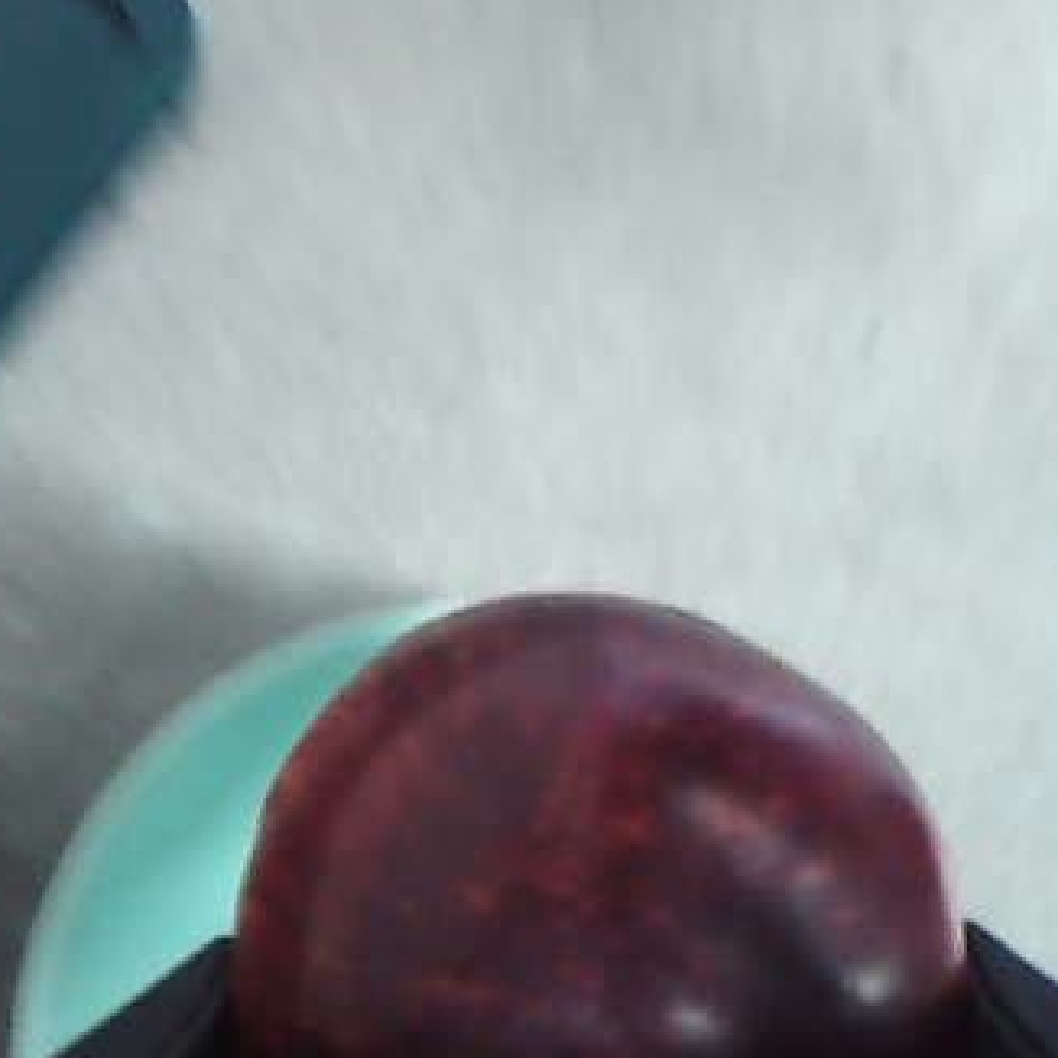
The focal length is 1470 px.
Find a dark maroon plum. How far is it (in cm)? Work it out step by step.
Pixel: (602, 971)
Endpoints: (252, 872), (956, 1056)
Apparent size = √((956 − 252)² + (1056 − 872)²) = 728 px
Physical size ≈ 5.5 cm
Distance = focal length × physical size / apparent size = 1470 × 5.5 / 728 = 11.1 cm
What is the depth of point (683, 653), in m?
0.120
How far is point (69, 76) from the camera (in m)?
0.292
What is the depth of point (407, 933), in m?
0.109
